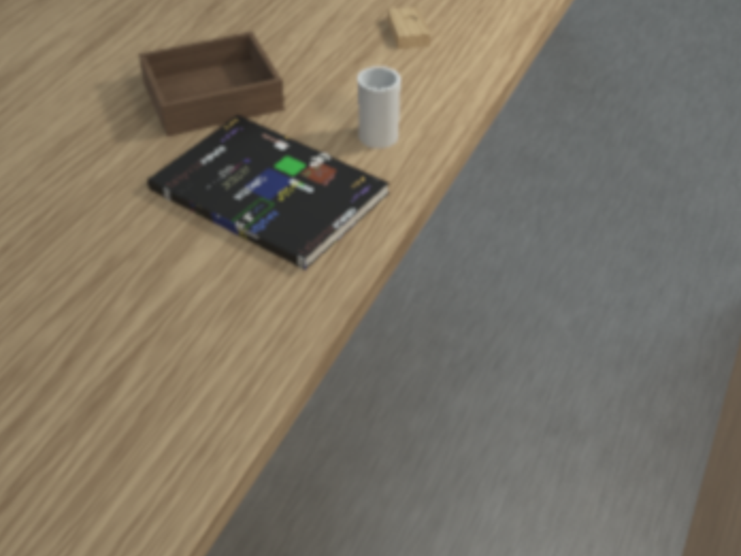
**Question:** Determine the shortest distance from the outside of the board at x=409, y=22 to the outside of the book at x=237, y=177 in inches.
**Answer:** 9.2

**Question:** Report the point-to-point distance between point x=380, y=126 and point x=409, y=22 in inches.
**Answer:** 9.5

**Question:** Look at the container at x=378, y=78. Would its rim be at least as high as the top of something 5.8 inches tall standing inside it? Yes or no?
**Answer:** no

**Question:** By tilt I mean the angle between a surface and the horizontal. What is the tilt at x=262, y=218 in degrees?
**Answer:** 0

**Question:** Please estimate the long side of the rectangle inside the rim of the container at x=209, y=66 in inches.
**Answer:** 4.9

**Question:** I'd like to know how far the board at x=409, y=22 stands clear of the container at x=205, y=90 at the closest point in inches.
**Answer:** 6.7

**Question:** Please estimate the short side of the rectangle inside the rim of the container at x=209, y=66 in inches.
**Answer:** 4.0

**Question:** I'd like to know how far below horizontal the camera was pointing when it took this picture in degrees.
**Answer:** 45

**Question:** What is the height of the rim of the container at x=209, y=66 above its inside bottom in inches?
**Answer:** 1.3

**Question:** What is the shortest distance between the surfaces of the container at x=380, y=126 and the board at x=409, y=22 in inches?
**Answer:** 6.3

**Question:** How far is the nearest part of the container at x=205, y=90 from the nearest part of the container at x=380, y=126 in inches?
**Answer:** 3.7

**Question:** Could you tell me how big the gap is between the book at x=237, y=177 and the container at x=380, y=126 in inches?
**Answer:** 2.0

